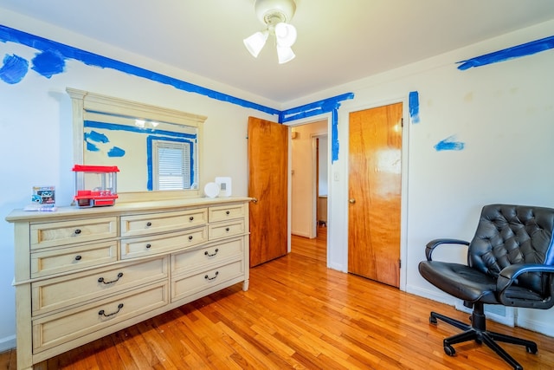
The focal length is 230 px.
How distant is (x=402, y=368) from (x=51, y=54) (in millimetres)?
3381

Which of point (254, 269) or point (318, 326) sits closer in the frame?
point (318, 326)

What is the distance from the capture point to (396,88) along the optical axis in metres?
2.46

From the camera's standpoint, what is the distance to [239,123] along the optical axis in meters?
3.04

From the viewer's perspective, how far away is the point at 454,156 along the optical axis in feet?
6.96

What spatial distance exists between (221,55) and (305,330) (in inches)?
100

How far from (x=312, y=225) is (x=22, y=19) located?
443cm

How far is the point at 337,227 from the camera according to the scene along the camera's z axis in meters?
2.98

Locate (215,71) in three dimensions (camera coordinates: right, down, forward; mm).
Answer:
(-675, -1254, 2496)

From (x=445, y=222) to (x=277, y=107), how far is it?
2661mm

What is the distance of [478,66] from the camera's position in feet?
6.53

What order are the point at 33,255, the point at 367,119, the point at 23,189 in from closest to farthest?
1. the point at 33,255
2. the point at 23,189
3. the point at 367,119

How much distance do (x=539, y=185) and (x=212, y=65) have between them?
3.06 meters

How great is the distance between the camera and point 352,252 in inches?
112

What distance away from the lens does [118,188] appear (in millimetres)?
2018

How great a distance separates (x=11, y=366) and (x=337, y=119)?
354cm

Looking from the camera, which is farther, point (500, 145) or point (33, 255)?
point (500, 145)

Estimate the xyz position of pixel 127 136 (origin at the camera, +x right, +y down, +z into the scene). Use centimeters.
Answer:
(-138, -45, 209)

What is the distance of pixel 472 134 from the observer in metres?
2.03

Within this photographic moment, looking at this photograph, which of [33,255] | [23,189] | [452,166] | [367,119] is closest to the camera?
[33,255]

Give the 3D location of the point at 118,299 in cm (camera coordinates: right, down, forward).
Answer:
(-114, 82, 161)

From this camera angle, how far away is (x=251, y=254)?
305 centimetres
